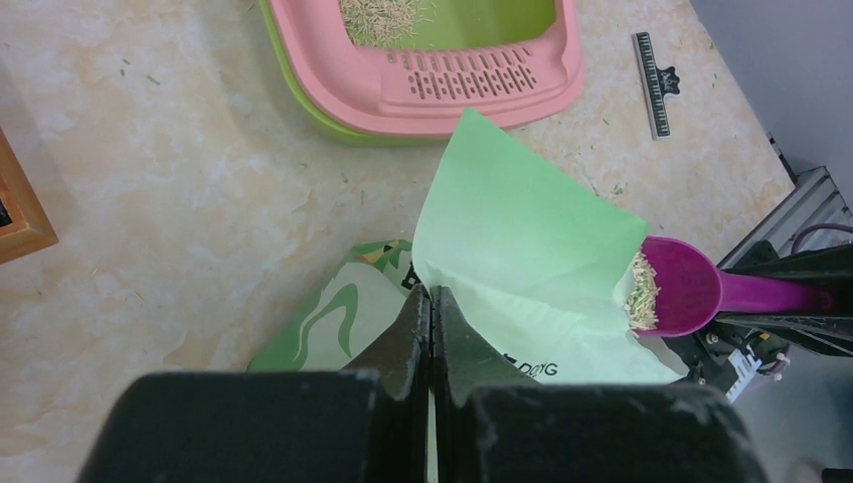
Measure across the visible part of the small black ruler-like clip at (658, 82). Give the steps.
Physical size ≈ 4.7 cm
Opposite edges: (643, 86), (679, 79)
Size in the image = √((679 - 643)² + (86 - 79)²) = 37 px
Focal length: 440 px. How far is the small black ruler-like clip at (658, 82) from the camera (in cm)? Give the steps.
Distance from the camera = focal length · physical size / size in the image = 440 · 4.7 / 37 = 55.9 cm
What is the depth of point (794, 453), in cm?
53.9
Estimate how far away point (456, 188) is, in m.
0.157
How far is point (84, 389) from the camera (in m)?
0.304
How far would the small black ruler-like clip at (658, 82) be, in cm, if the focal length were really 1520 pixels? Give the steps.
Distance from the camera = focal length · physical size / size in the image = 1520 · 4.7 / 37 = 193.1 cm
